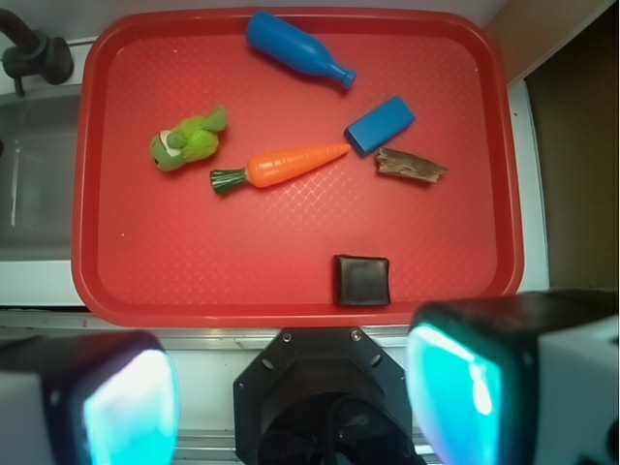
green animal in view: true
viewer distance to the point at (487, 224) (mm): 294
the blue bottle depth (mm): 281
3D dist the point at (188, 265) to the point at (562, 91) (mm): 377
black square block position in the image: (363, 280)
camera range to the red tray at (242, 262) (mm): 286
